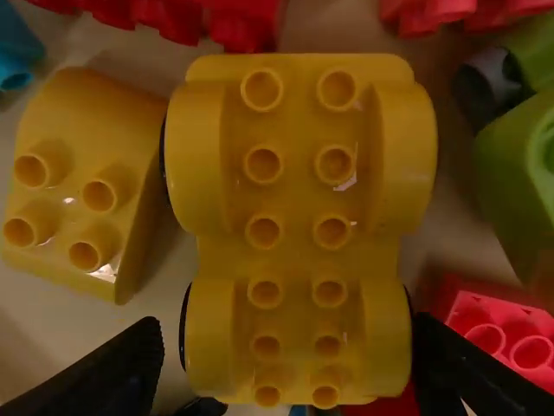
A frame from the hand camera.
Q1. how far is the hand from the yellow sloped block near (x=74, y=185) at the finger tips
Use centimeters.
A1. It measures 7 cm.

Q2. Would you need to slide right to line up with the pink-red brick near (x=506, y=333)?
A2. yes

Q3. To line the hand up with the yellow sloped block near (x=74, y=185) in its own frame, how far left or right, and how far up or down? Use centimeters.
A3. Move the gripper 5 cm to the left and 4 cm up.

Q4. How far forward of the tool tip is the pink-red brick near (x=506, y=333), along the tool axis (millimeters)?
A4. I'd say 6 mm.

